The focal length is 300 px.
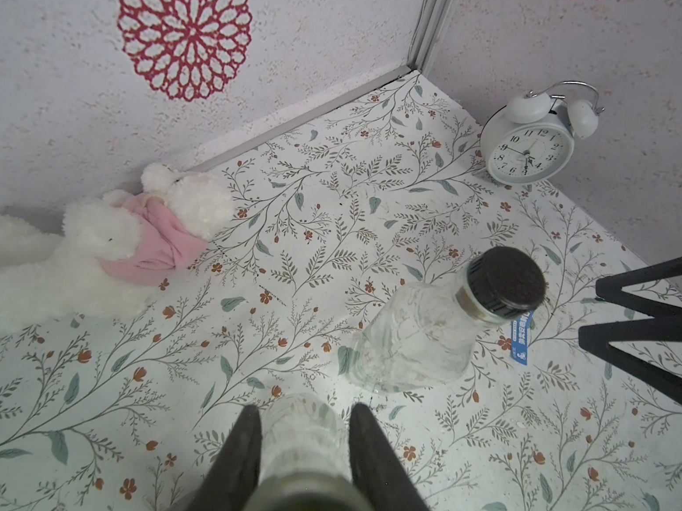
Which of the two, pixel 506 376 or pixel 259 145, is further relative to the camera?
pixel 259 145

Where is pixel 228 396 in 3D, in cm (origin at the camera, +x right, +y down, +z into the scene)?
(-13.1, 15.2, 33.1)

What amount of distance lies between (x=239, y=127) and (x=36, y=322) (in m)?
0.38

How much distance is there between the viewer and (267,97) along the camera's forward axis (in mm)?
494

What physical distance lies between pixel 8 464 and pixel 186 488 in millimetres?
191

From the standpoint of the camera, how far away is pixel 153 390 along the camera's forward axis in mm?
322

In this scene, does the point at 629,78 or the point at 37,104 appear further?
the point at 629,78

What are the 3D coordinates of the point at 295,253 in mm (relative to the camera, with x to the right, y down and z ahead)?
(-67, -3, 414)

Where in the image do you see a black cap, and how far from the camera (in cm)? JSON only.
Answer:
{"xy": [507, 282], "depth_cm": 13.4}

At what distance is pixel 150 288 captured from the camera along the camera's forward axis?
1.060ft

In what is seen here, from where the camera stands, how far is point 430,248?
442 millimetres

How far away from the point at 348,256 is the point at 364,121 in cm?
25.6

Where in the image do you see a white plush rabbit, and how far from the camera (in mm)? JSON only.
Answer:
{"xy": [90, 246], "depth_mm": 233}

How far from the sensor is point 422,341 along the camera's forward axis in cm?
19.0

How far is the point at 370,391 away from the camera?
0.35 metres

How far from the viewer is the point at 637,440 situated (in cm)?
37.2

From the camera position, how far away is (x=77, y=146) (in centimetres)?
34.8

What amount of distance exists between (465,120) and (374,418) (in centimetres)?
59.2

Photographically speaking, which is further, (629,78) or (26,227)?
(629,78)

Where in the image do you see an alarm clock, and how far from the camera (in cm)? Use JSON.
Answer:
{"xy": [530, 146], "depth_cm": 45.1}
